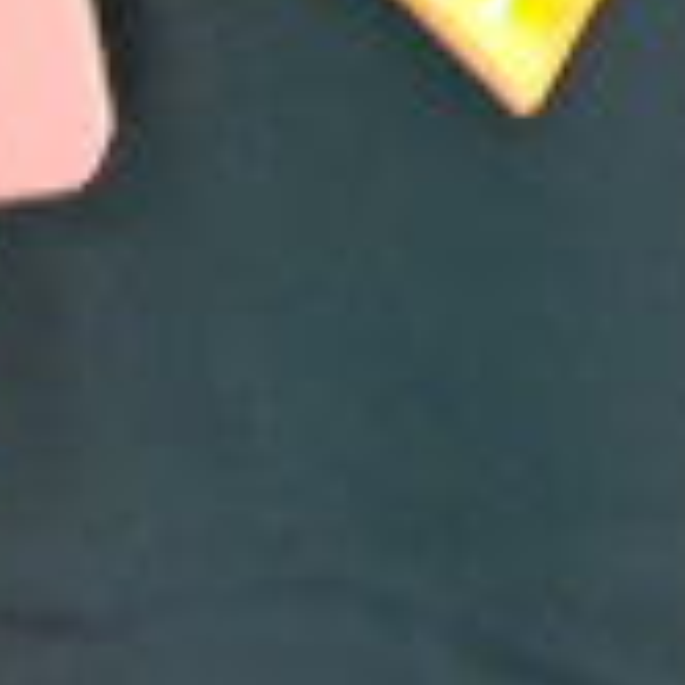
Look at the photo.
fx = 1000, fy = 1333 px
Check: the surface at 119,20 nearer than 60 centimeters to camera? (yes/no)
Yes.

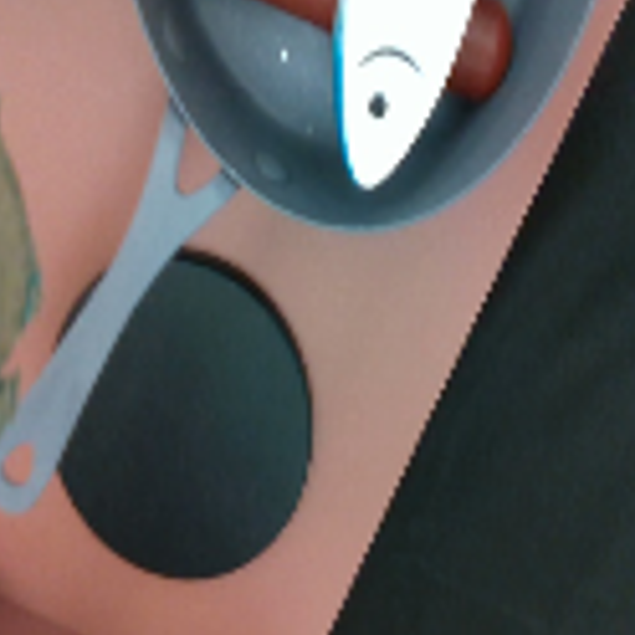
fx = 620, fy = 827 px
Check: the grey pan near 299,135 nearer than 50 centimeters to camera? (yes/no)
Yes.

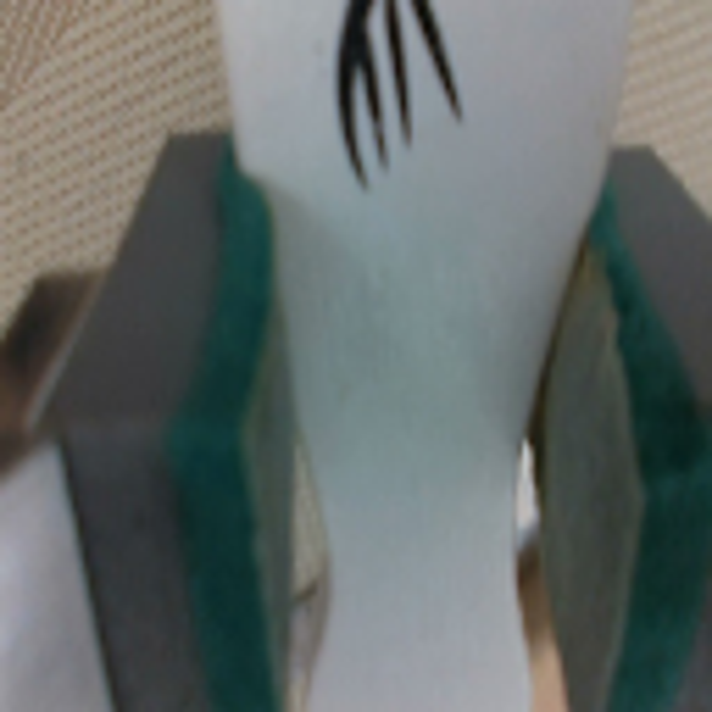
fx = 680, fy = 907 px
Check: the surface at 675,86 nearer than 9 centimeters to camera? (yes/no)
No.

